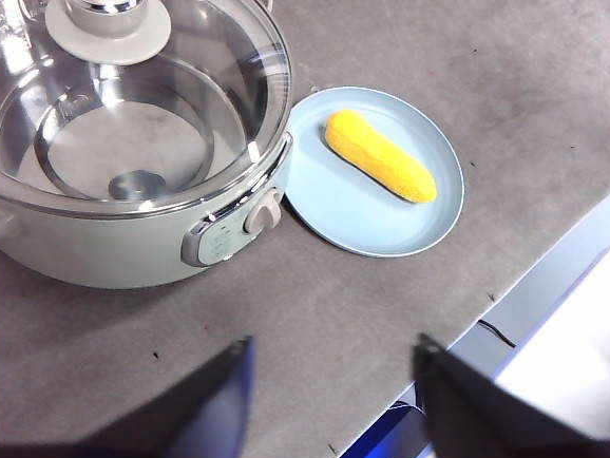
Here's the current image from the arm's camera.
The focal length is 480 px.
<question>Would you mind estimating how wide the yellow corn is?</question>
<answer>roughly 4.0 centimetres</answer>
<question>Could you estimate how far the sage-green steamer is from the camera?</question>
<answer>roughly 31.5 centimetres</answer>
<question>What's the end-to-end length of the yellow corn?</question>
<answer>roughly 13.5 centimetres</answer>
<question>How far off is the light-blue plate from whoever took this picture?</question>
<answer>roughly 49.5 centimetres</answer>
